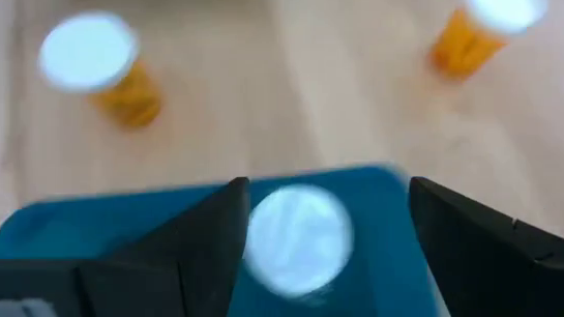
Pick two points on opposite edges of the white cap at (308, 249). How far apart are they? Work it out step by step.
Actual span ~ 4.4 cm
Endpoints: (260, 202), (335, 276)
Span in pixels = sqrt((335 - 260)**2 + (276 - 202)**2) = 105 px
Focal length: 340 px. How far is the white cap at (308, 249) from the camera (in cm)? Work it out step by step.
Distance = focal length * actual span / span in pixels = 340 * 4.4 / 105 = 14.2 cm
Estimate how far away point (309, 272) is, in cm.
13.9
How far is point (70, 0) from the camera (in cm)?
25.9
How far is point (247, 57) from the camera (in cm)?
25.2
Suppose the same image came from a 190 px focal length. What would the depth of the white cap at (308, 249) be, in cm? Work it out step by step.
Distance = focal length * actual span / span in pixels = 190 * 4.4 / 105 = 8.0 cm
